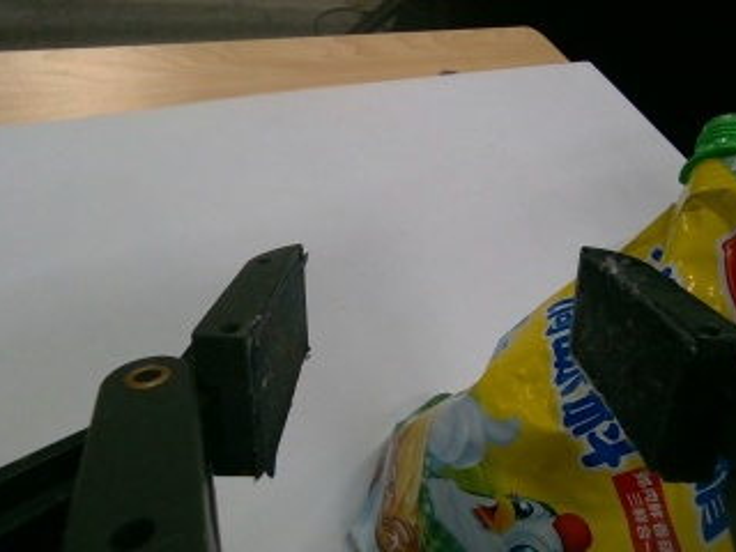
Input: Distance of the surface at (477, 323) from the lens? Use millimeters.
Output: 304 mm, roughly.
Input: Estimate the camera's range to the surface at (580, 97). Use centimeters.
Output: About 54 cm.
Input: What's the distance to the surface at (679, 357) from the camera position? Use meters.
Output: 0.07 m, roughly.
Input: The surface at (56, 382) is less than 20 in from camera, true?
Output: Yes
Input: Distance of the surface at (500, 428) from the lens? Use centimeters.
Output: Estimated at 15 cm.
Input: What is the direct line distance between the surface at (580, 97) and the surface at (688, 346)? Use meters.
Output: That's roughly 0.56 m.
